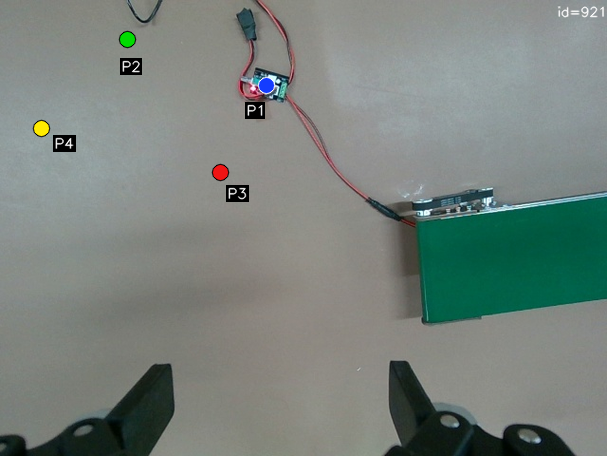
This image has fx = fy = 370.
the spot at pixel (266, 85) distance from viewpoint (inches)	20.0
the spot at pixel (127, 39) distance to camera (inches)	19.8
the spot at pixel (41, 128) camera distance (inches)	20.7
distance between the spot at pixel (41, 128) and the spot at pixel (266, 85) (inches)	13.0
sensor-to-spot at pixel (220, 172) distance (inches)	21.3
